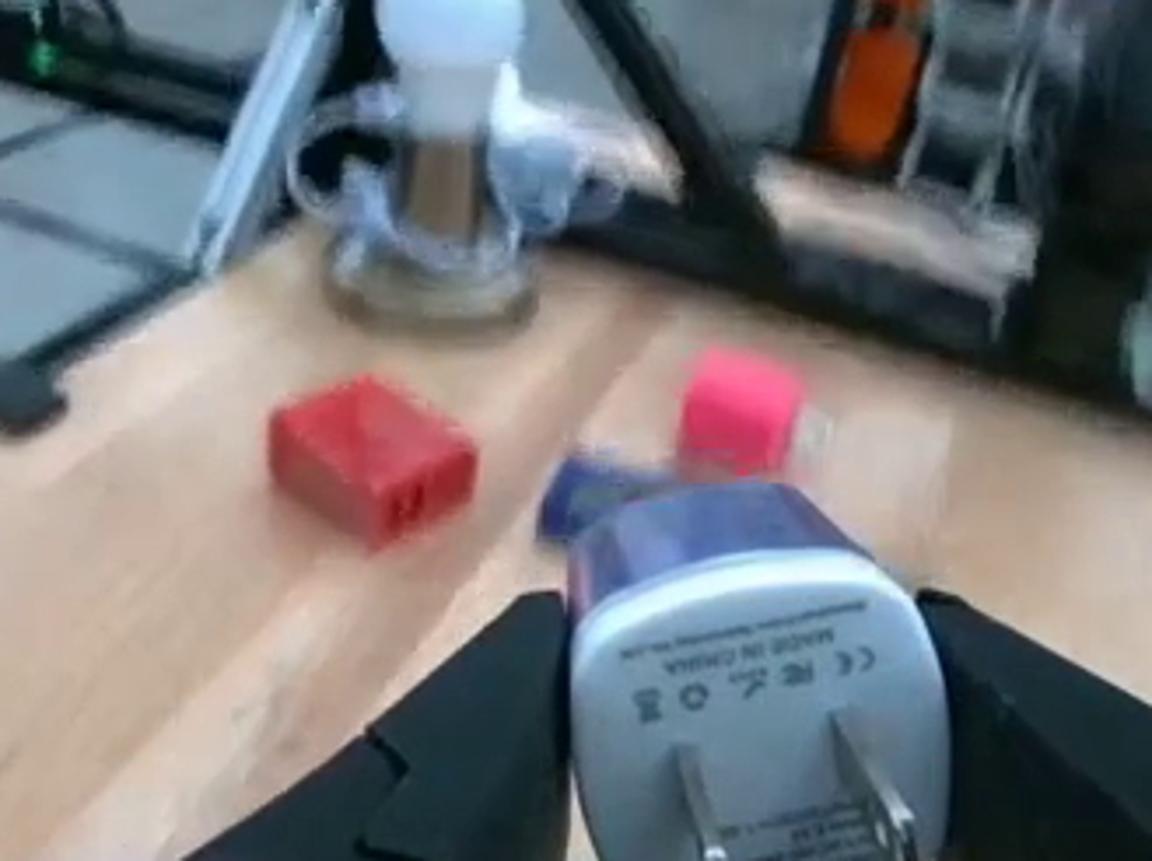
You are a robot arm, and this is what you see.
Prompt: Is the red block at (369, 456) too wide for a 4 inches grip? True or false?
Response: False

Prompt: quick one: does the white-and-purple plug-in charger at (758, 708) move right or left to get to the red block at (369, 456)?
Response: Left

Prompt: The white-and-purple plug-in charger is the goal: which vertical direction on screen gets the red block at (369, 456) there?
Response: Down

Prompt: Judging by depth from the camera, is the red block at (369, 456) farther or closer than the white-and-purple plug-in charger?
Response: Farther

